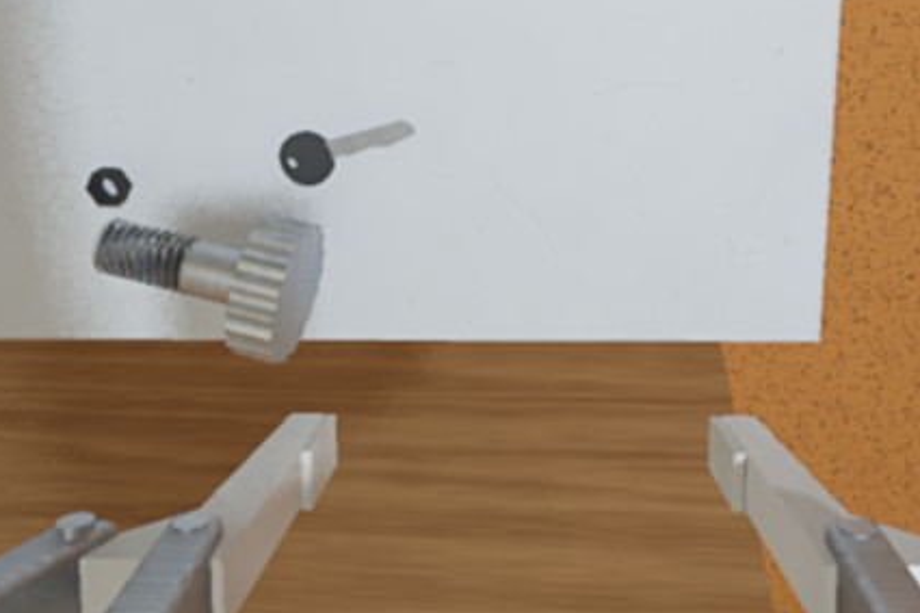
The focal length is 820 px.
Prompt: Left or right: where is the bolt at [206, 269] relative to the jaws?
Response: Left

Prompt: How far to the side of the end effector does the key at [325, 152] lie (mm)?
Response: Left: 67 mm

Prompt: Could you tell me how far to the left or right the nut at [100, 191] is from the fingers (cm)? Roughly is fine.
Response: Left: 15 cm

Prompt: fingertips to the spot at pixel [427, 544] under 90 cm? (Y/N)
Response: Y

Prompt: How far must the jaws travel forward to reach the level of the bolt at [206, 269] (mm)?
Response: Approximately 112 mm

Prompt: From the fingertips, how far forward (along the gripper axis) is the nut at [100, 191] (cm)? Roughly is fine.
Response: Approximately 14 cm

